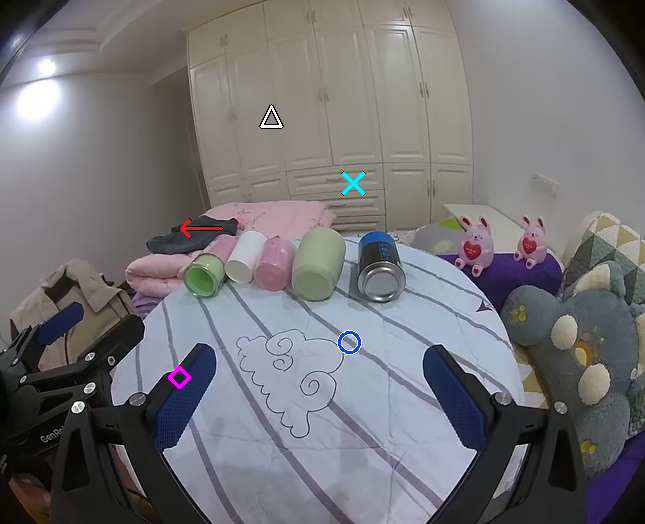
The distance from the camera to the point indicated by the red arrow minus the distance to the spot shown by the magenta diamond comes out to 43.6 inches.
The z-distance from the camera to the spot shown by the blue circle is 10.9 inches.
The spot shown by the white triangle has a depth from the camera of 67.3 inches.
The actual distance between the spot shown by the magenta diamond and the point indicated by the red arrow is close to 52.6 inches.
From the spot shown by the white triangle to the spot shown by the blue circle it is 79.9 inches.
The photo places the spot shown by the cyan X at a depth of 75.1 inches.
